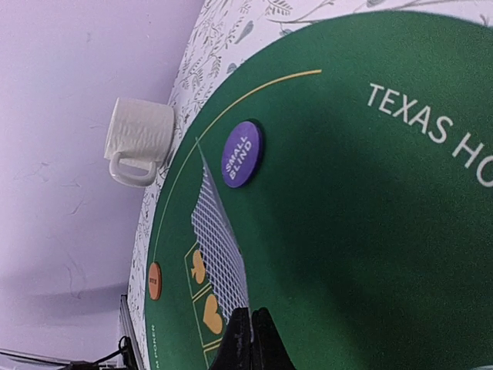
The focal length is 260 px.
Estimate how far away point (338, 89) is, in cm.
11.9
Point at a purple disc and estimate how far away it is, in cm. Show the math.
Pixel: (242, 153)
Edge pixels: (233, 188), (250, 122)
Span in the image = sqrt((250 - 233)^2 + (188 - 122)^2) = 68 px
Actual span: about 4.6 cm
Depth = focal length * actual span / span in the image = 260 * 4.6 / 68 = 17.6 cm
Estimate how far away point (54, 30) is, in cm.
32.1
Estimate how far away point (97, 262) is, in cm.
50.0
